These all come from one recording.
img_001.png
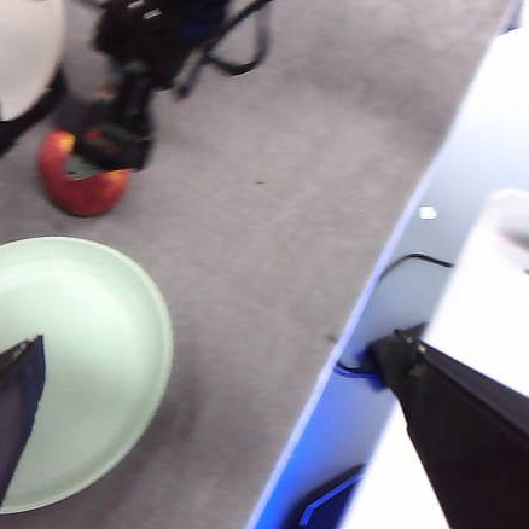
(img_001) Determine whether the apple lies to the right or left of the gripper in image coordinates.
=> left
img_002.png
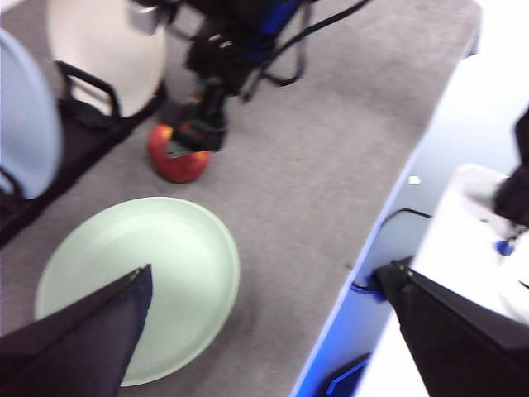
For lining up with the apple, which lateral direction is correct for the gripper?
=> left
